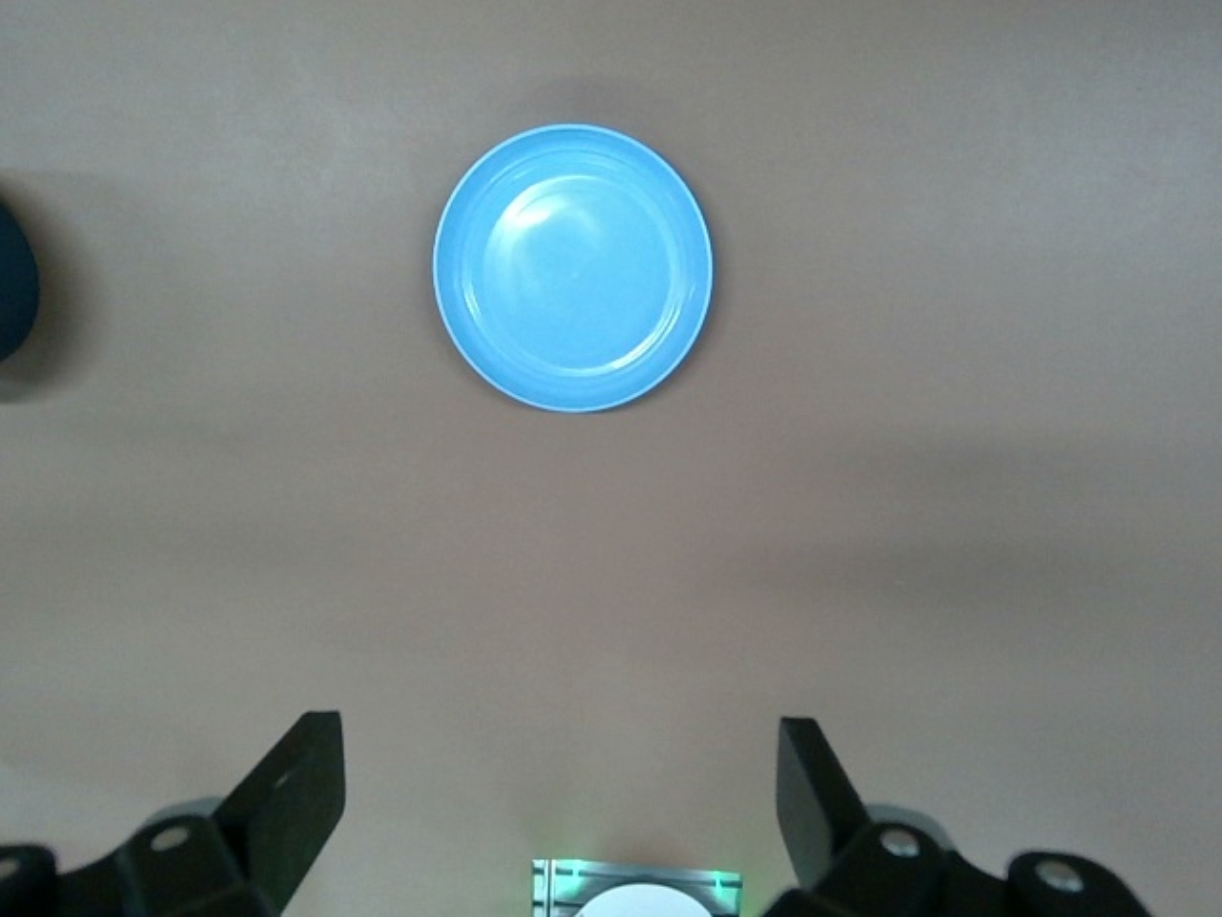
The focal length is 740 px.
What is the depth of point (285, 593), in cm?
62.2
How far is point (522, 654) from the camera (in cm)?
62.7
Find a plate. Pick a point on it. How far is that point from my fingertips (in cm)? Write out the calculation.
Where the fingertips would meet: pixel (567, 730), depth ≈ 16.4 cm
Plate: pixel (569, 253), depth ≈ 53.3 cm
Forward = object depth − fingertip depth = 53.3 − 16.4 = 36.9 cm
Right of the fingertips ≈ -2.2 cm
Down from the fingertips ≈ -21.0 cm
Straight-line distance = √(forward² + right² + down²) = √(36.9² + (-2.2)² + (-21.0)²) = 42.5 cm
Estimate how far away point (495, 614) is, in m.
0.62
